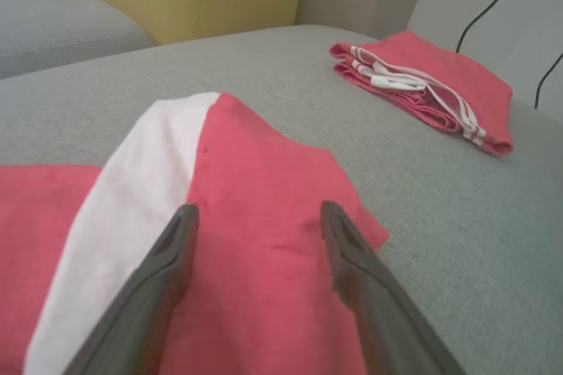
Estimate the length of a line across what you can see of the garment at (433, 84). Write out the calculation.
Actual span ≈ 17.3 cm
Opposite edges: (355, 45), (507, 121)
Span in pixels = √((507 − 355)² + (121 − 45)²) = 170 px
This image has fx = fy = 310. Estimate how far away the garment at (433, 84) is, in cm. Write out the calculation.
Distance from the camera = focal length × actual span / span in pixels = 310 × 17.3 / 170 = 31.5 cm
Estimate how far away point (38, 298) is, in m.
0.08
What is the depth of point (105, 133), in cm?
21.1
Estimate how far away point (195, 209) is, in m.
0.10
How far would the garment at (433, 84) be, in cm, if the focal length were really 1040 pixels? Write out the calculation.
Distance from the camera = focal length × actual span / span in pixels = 1040 × 17.3 / 170 = 105.8 cm
